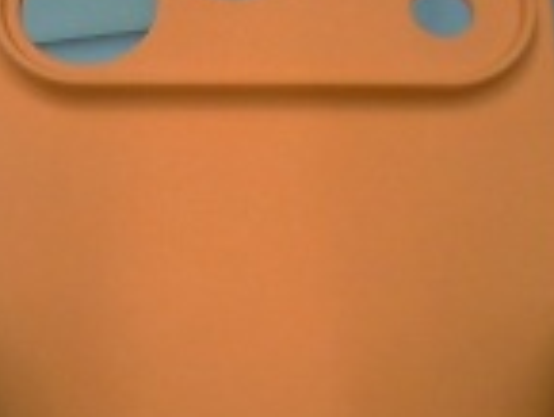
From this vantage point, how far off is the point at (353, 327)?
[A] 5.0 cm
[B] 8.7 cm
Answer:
[B]
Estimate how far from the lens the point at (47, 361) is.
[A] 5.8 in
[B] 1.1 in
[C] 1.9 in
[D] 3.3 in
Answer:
[D]
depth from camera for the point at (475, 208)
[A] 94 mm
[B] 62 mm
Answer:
[A]
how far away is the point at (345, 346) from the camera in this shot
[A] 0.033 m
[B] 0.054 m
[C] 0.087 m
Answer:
[C]
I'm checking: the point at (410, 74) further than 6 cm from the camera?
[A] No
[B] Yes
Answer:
[B]
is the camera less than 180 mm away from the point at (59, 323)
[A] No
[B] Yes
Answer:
[B]
